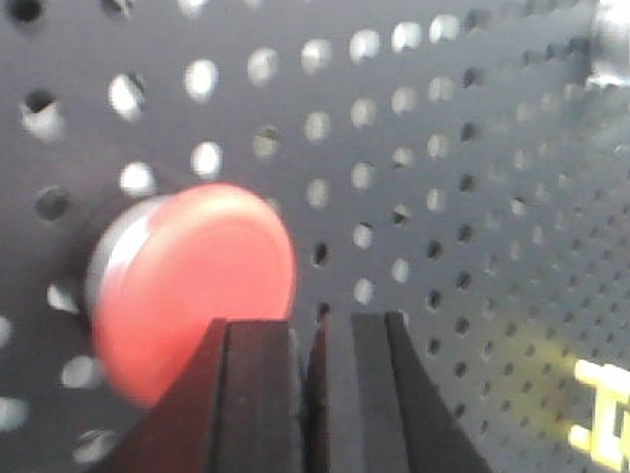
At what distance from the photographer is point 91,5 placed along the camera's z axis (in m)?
0.12

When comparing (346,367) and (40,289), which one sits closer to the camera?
(346,367)

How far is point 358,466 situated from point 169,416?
22mm

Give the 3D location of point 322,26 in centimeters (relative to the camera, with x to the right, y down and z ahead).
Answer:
(0.2, -4.7, 16.4)

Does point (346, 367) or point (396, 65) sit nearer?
point (346, 367)

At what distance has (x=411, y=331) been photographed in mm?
221

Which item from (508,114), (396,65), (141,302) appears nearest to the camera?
(141,302)

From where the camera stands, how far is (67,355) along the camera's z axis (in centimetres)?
14.2

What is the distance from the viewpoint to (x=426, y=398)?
93mm

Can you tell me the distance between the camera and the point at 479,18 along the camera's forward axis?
0.21m

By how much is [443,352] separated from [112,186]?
0.446 feet

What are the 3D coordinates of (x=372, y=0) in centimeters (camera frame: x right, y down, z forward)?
(1.4, -5.6, 17.4)

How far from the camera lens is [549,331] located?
296 mm

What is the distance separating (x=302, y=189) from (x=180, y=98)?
1.64 inches

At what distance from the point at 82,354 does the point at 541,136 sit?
0.17 m

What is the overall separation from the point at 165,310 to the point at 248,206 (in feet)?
0.08

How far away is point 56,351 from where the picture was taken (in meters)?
0.14

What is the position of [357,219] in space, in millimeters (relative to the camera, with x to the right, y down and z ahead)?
(11, -4, 191)

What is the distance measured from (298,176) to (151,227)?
0.176 feet

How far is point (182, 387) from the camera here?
0.09 m

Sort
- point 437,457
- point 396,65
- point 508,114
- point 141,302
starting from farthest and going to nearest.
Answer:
point 508,114, point 396,65, point 141,302, point 437,457

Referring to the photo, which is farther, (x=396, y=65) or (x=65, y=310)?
(x=396, y=65)

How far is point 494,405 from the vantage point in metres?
0.28
